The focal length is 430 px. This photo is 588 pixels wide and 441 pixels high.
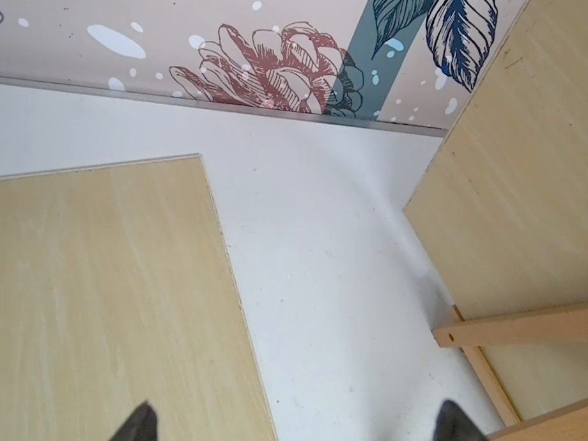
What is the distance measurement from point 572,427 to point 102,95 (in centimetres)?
53.8

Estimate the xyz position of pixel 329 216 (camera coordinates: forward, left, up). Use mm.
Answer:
(514, -42, 7)

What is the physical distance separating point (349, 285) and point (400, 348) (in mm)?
78

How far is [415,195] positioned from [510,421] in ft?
0.693

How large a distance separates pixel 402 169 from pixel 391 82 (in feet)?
0.388

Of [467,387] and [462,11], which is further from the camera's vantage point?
[462,11]

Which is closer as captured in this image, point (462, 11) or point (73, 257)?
point (73, 257)

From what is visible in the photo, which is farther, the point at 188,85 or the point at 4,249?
the point at 188,85

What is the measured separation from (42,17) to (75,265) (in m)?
0.257

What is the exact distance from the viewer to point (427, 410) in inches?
17.28

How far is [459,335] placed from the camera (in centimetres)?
42.8

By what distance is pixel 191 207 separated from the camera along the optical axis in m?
0.465

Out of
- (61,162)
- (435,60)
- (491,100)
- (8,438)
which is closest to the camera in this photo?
(491,100)

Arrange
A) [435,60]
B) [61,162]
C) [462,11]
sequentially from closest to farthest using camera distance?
[61,162] < [462,11] < [435,60]

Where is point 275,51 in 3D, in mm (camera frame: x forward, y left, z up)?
(528, 23, 201)

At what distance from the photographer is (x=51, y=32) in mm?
462

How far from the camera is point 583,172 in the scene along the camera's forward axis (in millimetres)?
252

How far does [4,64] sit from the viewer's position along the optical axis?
0.486 meters

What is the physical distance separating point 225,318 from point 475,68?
47.1 centimetres

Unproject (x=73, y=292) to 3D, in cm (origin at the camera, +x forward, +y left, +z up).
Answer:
(39.1, 19.7, -5.8)

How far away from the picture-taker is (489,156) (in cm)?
32.3

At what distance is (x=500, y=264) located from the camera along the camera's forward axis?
356 millimetres

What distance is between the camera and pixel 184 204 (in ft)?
1.522
